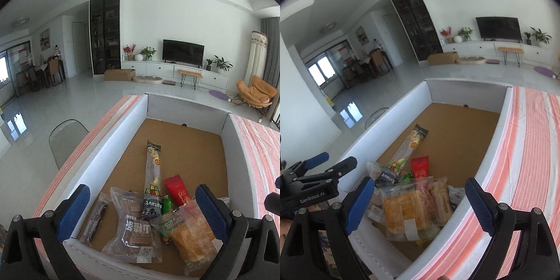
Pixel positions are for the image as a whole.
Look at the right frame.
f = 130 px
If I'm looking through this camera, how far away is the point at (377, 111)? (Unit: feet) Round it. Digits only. 7
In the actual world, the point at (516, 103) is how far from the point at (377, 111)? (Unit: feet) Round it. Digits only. 6
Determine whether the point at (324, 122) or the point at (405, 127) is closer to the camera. point at (405, 127)
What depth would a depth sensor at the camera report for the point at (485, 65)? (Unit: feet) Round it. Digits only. 6
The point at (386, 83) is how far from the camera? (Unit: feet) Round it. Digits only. 10
